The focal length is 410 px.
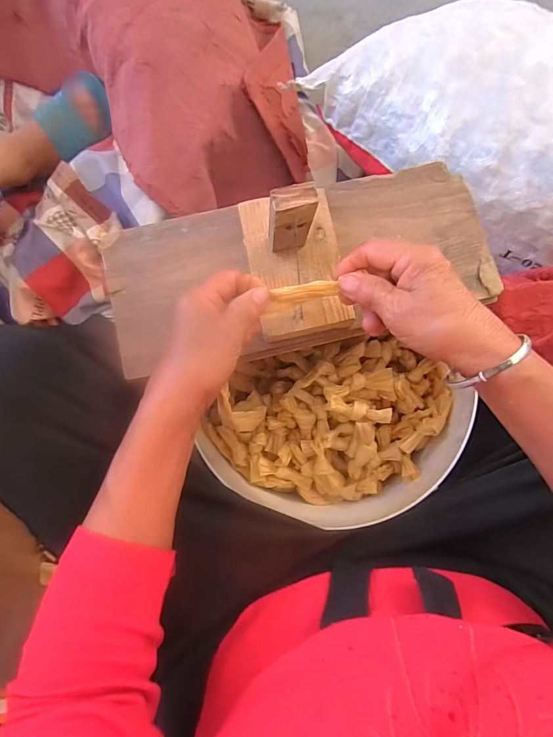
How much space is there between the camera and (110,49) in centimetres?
58.0

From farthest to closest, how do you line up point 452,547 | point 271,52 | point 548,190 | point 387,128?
point 271,52
point 387,128
point 548,190
point 452,547

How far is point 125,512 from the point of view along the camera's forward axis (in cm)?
27.1

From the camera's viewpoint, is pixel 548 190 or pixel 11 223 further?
pixel 11 223

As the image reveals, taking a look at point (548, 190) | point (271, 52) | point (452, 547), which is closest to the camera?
point (452, 547)

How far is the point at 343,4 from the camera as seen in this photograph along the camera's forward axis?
824 mm

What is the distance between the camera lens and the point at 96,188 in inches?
25.55

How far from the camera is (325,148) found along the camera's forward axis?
0.767 metres

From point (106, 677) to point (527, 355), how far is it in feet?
1.104

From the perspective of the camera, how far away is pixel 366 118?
607 millimetres

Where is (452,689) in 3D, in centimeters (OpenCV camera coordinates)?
(10.0, 18.3, 23.1)

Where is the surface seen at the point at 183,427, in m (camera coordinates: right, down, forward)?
(-0.066, 0.042, 0.289)

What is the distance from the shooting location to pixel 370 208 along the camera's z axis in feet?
1.396

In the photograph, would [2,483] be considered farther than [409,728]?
Yes

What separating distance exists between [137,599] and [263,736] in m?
0.113

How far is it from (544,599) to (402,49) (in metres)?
0.683

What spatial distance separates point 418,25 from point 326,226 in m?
0.399

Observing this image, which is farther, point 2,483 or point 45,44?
point 45,44

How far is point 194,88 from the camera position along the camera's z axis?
583 millimetres

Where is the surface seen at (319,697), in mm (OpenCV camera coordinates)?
(24, 184, 228)

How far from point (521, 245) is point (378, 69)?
0.320 m

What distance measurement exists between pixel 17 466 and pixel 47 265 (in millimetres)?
447

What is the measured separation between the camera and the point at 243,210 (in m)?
0.407
